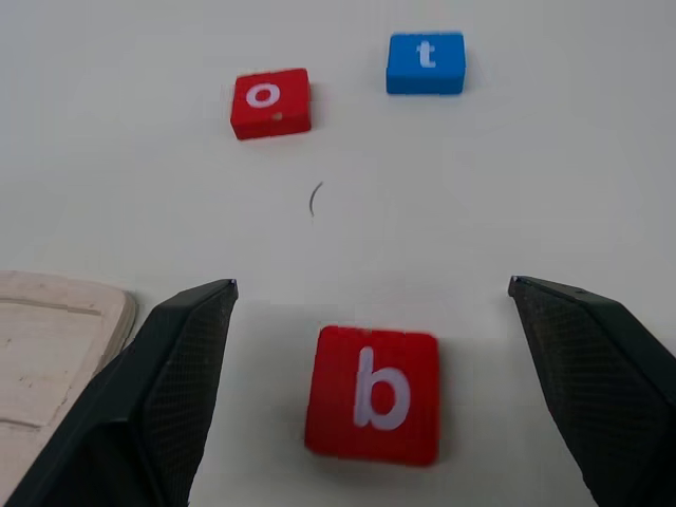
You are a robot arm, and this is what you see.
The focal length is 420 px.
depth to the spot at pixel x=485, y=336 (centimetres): 11.6
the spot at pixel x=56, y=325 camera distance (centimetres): 12.9
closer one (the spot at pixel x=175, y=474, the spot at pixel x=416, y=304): spot at pixel x=175, y=474
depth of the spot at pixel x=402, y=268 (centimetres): 13.1
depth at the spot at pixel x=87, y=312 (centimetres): 13.0
